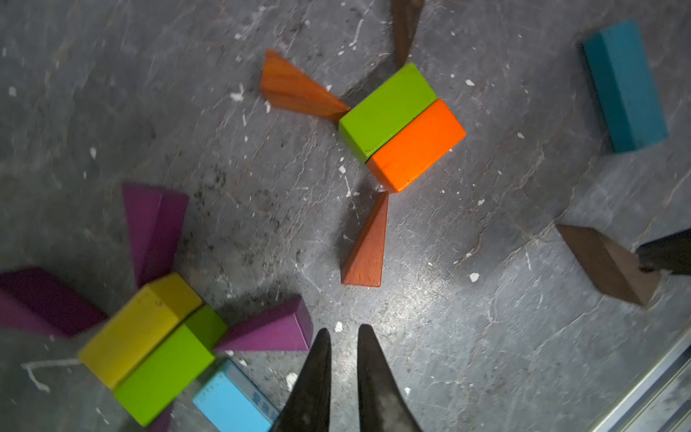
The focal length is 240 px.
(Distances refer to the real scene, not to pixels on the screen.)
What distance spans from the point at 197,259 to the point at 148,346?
5.5 cm

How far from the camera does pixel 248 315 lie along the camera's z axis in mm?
181

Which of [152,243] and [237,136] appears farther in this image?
[237,136]

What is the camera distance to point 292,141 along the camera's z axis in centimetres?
18.1

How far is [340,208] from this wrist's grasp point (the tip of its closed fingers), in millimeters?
101

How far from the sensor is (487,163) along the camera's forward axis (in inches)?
7.40

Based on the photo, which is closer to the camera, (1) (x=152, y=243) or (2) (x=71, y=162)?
(1) (x=152, y=243)

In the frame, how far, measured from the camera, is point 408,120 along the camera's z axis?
0.15 metres

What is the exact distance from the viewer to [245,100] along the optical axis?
17.9 centimetres

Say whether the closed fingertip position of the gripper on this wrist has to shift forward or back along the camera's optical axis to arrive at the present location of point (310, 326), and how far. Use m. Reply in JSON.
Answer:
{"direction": "forward", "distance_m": 0.079}

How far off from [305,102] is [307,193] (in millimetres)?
60

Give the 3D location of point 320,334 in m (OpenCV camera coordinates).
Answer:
(-0.009, 0.044, 0.089)

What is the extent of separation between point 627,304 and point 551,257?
74mm

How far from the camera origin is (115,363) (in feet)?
0.49

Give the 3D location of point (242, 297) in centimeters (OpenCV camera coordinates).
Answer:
(-7.7, 6.4, 18.1)

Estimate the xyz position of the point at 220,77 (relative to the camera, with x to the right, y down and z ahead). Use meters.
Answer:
(-0.092, -0.090, 0.178)

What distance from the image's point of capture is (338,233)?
7.23 inches

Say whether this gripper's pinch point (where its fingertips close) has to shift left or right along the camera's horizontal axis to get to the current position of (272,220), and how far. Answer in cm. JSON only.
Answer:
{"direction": "left", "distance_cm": 5.3}

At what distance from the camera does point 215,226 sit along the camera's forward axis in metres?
0.18

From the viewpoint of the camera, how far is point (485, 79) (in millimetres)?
187

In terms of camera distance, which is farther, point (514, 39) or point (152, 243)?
point (514, 39)

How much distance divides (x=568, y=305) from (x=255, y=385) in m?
0.25

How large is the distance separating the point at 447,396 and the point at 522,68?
247mm

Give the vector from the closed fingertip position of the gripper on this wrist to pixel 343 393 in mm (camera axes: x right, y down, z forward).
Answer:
(-1, 84, 90)

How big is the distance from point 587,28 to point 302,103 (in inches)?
9.17
